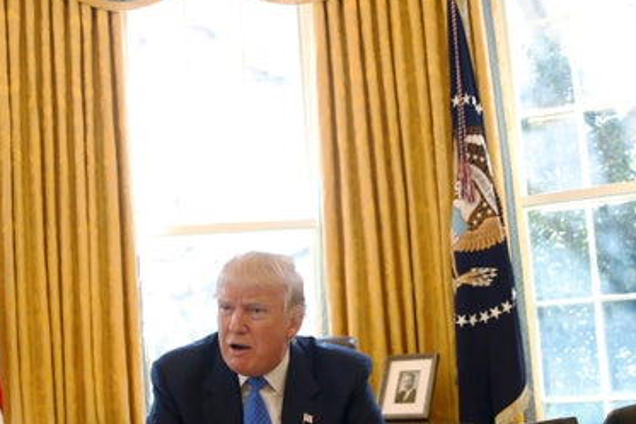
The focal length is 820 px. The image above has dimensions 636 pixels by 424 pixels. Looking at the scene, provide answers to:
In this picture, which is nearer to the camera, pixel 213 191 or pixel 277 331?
pixel 277 331

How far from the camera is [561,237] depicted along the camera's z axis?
12.0ft

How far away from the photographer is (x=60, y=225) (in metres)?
3.37

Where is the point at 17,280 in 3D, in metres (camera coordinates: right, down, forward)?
(-1.23, 0.28, 3.29)

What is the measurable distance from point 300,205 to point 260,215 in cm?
20

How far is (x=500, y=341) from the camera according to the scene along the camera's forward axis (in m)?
3.27

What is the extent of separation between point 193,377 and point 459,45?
207cm

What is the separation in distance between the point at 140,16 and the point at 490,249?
1.90 m

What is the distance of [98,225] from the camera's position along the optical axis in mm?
3428

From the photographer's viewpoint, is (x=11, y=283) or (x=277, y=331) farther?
(x=11, y=283)

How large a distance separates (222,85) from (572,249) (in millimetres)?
1730

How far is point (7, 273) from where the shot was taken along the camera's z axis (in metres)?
3.27

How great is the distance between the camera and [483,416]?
10.7ft

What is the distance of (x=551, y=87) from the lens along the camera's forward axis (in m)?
3.76

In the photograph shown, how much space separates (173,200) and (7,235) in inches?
30.0

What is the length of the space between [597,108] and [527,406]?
1.34 metres

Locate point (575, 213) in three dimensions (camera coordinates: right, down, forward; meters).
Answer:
(1.12, 0.01, 3.67)

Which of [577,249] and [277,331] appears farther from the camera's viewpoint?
[577,249]

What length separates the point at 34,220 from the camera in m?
3.35

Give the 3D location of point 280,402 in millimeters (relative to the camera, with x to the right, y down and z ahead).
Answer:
(-93, 470, 1996)

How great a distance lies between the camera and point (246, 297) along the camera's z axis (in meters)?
1.92
